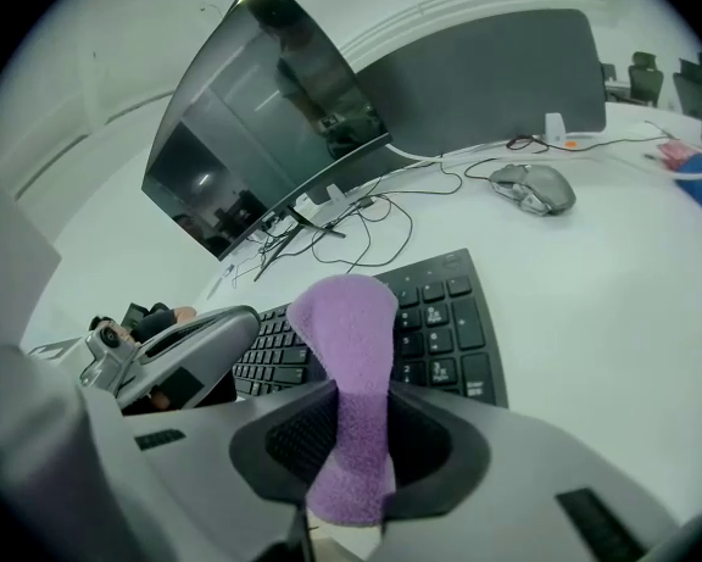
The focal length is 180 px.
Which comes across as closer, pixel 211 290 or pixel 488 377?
pixel 488 377

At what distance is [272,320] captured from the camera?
24.0 centimetres

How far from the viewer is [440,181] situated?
0.290 meters

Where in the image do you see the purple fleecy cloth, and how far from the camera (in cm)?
(347, 333), 10.2 cm

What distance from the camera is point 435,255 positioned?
0.187 meters

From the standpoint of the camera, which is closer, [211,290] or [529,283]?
[529,283]

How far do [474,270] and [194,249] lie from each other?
7.800 feet

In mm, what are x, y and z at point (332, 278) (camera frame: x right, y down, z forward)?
(-12, -2, 119)

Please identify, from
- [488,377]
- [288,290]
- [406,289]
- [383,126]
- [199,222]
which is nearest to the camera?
[488,377]

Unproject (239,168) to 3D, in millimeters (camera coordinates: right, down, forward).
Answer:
(-234, -236, 325)

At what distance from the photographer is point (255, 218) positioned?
1.377 feet

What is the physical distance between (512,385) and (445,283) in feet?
0.274

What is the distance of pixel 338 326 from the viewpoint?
106 mm

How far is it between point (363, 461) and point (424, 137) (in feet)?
1.646

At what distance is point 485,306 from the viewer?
0.332 feet

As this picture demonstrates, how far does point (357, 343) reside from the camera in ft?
0.321

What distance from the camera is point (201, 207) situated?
0.403 metres

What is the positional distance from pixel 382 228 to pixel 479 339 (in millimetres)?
231
